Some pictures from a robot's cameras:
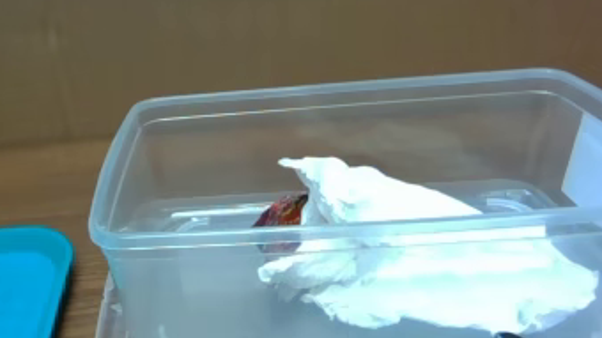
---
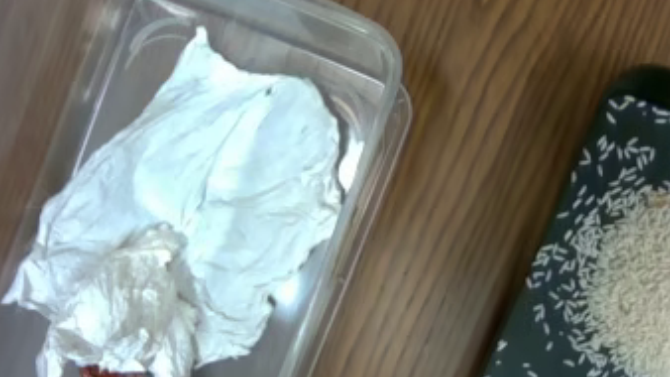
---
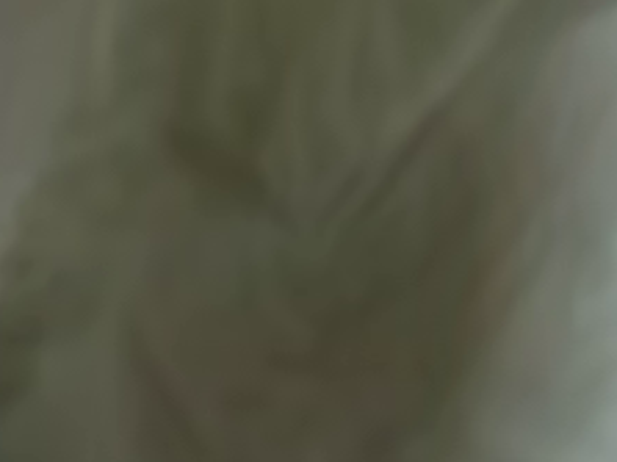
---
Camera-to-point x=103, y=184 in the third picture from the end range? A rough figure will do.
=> about 31 centimeters
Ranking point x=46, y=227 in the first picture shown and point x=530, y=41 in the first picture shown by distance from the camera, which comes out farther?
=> point x=530, y=41 in the first picture shown
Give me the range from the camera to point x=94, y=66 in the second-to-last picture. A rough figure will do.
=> about 39 centimeters
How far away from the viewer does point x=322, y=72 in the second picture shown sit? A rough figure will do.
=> about 36 centimeters
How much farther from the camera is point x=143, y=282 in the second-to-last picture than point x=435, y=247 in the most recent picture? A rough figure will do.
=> 25 centimeters
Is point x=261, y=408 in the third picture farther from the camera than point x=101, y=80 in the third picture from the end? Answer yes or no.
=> no
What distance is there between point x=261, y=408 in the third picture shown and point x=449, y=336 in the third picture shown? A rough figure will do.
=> about 2 centimeters
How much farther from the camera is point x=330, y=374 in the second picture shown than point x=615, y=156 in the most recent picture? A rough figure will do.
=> 28 centimeters
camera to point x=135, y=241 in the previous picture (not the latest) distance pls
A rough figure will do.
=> about 36 centimeters
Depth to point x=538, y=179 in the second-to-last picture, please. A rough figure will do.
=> about 35 centimeters
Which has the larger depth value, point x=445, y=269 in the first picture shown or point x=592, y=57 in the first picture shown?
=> point x=592, y=57 in the first picture shown
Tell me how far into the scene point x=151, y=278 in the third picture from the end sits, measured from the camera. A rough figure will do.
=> about 29 centimeters
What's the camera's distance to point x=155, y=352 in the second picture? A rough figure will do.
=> about 34 centimeters
